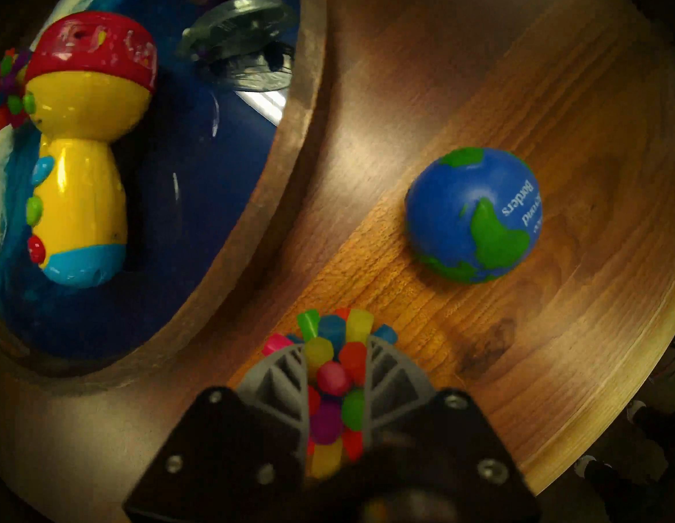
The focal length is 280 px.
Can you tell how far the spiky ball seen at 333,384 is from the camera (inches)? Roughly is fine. That's 5 inches.
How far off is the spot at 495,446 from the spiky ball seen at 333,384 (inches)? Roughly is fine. About 3 inches, straight-line.
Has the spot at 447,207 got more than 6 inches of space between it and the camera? no
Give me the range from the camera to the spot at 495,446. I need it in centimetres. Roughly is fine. The spot at 495,446 sits about 6 centimetres away.
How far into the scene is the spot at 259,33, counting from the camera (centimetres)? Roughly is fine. Maybe 14 centimetres.
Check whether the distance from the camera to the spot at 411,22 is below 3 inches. no
